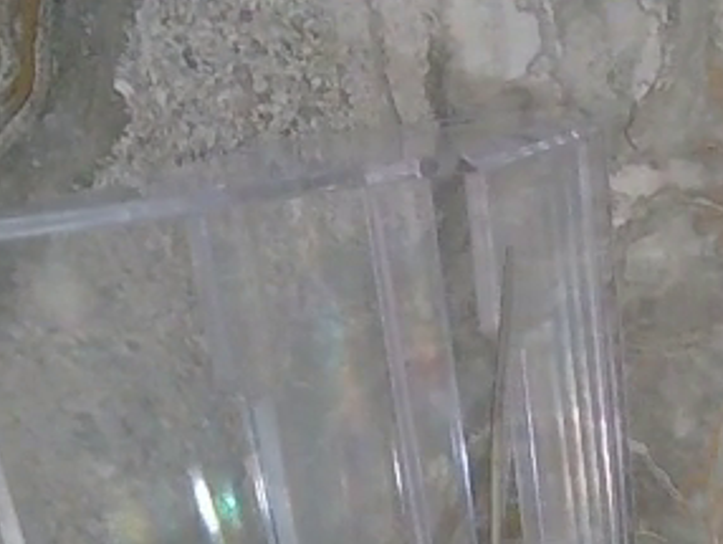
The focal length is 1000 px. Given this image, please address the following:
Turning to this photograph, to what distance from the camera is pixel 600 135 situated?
16.9cm

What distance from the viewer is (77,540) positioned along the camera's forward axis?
0.671ft

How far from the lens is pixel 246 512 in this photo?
0.643 feet

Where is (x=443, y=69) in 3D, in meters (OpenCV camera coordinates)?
(0.014, -0.034, 0.171)

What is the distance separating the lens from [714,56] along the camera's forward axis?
0.533 ft

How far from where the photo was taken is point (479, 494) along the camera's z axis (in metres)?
0.185

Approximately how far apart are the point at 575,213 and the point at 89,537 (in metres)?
0.117

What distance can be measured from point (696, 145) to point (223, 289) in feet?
0.288

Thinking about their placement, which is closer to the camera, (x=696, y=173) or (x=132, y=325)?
(x=696, y=173)

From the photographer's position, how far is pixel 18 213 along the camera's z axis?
0.191m

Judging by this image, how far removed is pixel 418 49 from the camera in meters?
0.171

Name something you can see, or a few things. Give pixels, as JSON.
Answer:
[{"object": "thin credit card", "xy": [496, 489]}, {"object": "clear plastic box", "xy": [213, 438]}]

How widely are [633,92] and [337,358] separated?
7.0cm

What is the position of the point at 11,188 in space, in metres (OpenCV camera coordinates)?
(-0.063, -0.014, 0.190)

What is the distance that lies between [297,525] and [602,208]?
0.279ft

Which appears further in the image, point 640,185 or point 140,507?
point 140,507

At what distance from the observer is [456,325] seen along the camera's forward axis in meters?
0.179
